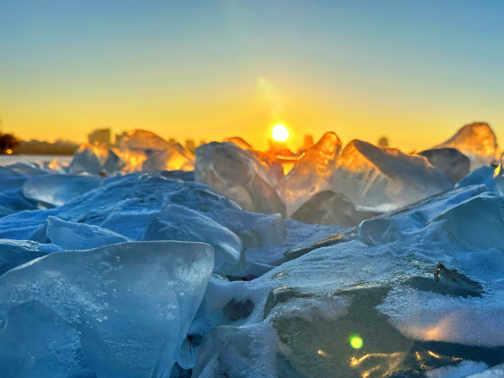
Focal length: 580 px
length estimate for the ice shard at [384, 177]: 0.38 m
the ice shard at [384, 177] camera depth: 1.91 m
